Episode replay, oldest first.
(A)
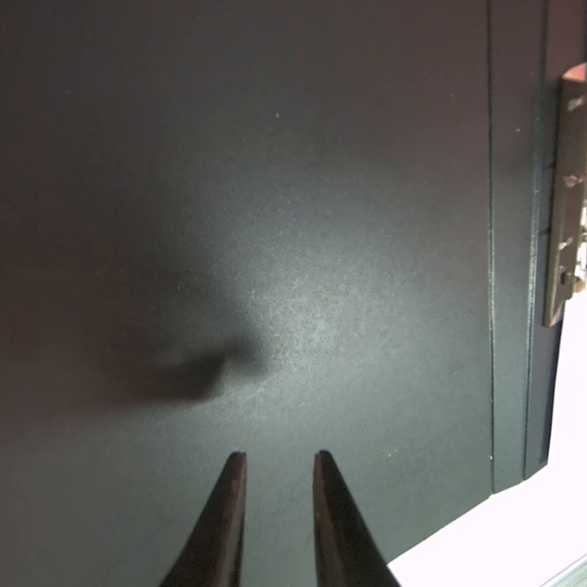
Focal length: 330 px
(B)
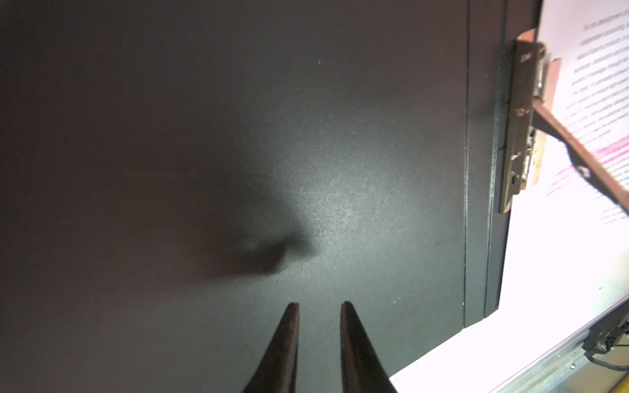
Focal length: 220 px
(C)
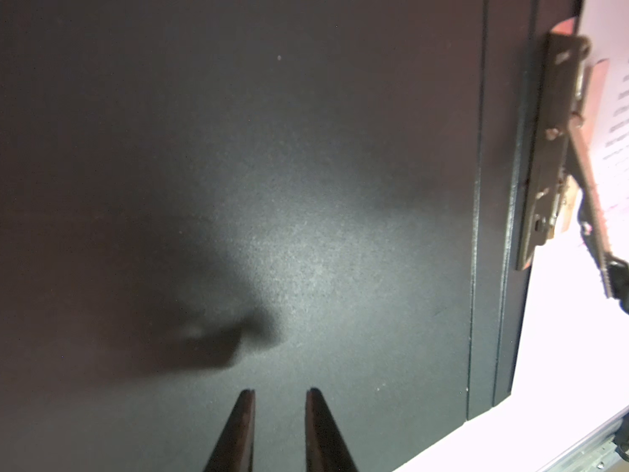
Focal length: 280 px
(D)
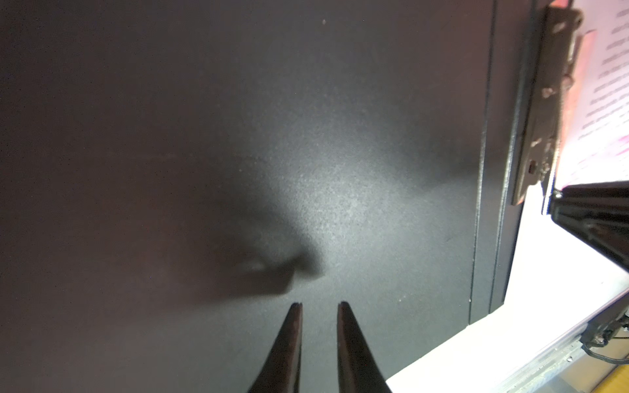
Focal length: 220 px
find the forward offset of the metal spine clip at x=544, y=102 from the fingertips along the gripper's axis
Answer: The metal spine clip at x=544, y=102 is 0.059 meters ahead.
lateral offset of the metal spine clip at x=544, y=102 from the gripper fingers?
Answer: For the metal spine clip at x=544, y=102: 0.121 meters right.
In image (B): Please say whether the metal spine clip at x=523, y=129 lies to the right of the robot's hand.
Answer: Yes
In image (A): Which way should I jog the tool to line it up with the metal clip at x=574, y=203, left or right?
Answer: right
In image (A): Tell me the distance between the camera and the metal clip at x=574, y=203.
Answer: It's roughly 0.134 meters from the lens.
